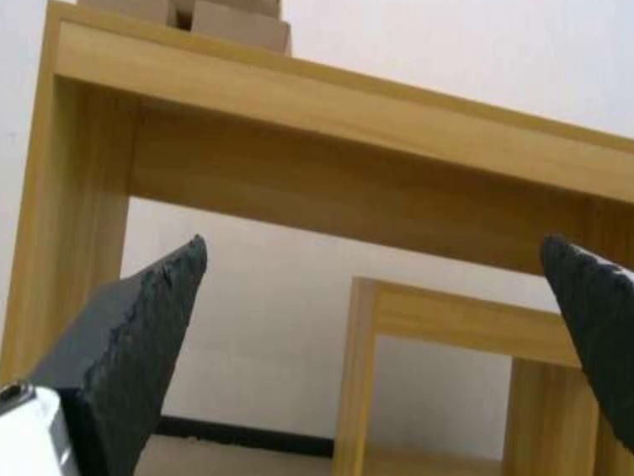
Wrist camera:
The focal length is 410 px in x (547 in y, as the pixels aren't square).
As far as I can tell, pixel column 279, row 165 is 1054 millimeters from the camera.
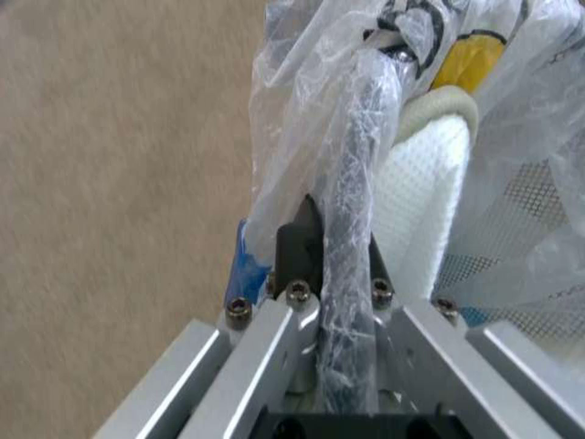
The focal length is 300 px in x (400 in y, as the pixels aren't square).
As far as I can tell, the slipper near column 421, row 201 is 134 millimeters from the camera.
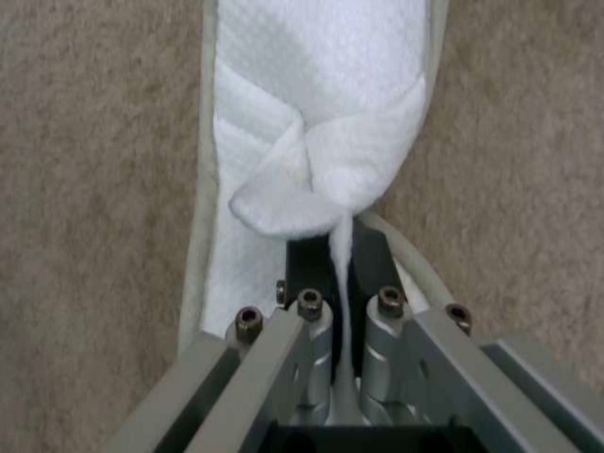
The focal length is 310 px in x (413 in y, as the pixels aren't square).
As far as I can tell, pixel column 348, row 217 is 119 millimeters from the camera.
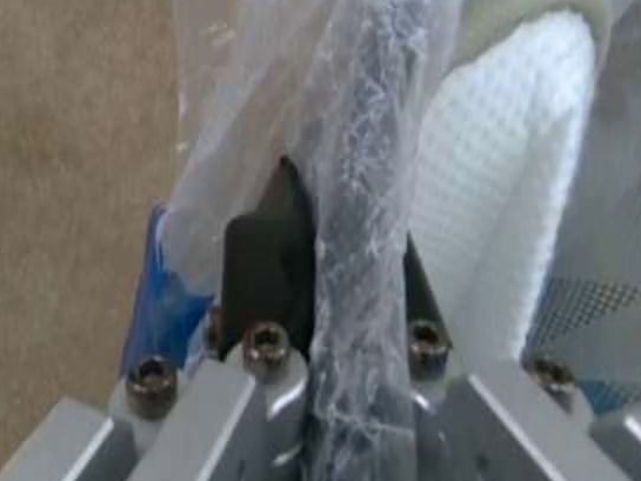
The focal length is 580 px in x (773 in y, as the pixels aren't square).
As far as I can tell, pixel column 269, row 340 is 96 millimeters from the camera.
